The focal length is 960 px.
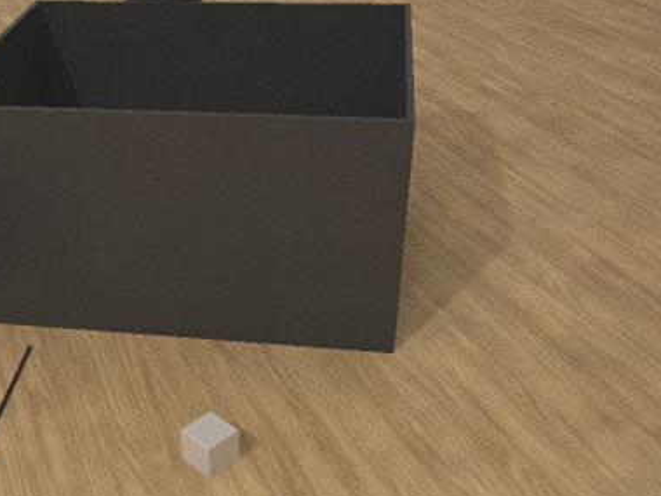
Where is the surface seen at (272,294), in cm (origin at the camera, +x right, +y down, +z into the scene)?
(-5.1, 4.1, 84.2)

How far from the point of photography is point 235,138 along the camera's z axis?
0.768 metres

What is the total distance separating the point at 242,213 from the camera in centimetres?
80.2

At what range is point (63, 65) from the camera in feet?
3.458

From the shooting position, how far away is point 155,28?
1.029 meters

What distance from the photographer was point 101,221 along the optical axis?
2.669ft

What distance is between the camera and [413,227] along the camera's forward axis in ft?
3.487

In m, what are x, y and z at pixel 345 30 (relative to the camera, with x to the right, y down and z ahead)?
(0.014, -0.226, 1.022)

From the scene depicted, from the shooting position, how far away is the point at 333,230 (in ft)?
2.645

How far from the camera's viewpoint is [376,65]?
1040 mm

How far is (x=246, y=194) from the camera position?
0.793 m

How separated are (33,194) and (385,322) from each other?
32.4 cm

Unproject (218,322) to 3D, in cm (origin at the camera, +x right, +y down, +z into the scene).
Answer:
(-10.0, 6.7, 86.1)
